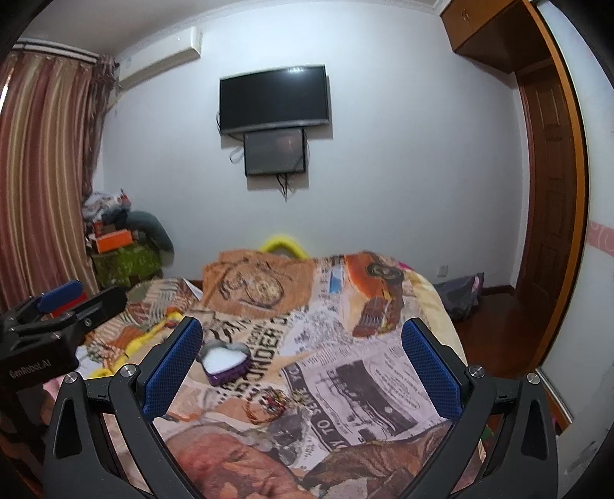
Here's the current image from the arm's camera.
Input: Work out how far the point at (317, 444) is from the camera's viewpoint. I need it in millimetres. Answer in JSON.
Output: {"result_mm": 206}
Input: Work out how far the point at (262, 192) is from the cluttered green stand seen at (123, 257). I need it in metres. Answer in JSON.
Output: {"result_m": 1.10}
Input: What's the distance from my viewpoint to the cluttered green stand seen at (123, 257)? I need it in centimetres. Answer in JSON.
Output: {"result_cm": 132}
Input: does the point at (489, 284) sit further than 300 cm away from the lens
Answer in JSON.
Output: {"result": false}
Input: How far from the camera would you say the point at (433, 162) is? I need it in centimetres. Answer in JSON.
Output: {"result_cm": 138}
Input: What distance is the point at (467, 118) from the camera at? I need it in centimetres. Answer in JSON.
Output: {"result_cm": 123}
